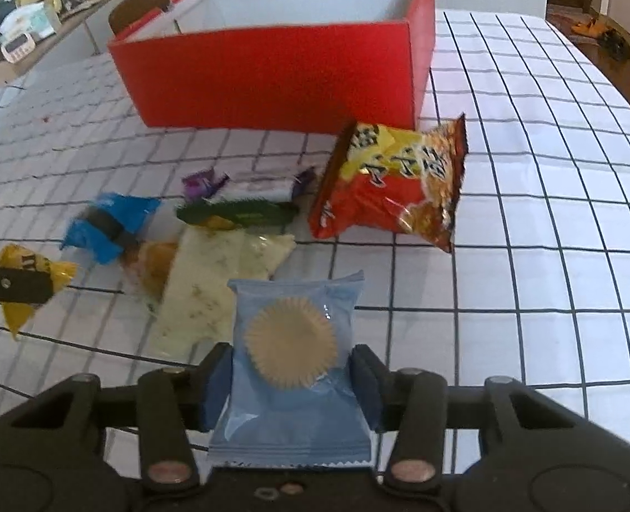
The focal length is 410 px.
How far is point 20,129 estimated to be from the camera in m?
0.491

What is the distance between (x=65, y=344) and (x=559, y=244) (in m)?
0.345

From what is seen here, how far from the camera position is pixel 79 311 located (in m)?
0.265

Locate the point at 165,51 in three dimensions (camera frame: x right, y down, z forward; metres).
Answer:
(-0.124, -0.173, 0.302)

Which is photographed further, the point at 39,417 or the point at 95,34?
the point at 95,34

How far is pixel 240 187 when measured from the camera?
26.5cm

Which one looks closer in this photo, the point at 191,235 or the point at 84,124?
the point at 191,235

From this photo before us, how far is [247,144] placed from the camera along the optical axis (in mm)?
349

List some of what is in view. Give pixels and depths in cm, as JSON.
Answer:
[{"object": "pale blue cake packet", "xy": [294, 367], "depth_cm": 12.4}, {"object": "pale green packet", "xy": [213, 290], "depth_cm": 21.2}, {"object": "red noodle bag", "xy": [391, 184], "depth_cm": 22.7}]

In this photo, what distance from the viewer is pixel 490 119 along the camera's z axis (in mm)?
326

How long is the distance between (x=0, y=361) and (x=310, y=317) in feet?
0.902

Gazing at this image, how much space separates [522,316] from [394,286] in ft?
0.260

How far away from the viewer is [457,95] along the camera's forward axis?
0.353 m

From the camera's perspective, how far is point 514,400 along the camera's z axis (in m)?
0.079

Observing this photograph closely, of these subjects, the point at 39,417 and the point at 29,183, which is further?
the point at 29,183

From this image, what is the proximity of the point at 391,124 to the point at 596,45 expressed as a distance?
2564 mm

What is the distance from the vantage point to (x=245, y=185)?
27.0 centimetres

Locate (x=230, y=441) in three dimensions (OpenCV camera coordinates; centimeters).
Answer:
(-2.6, 5.7, 11.7)
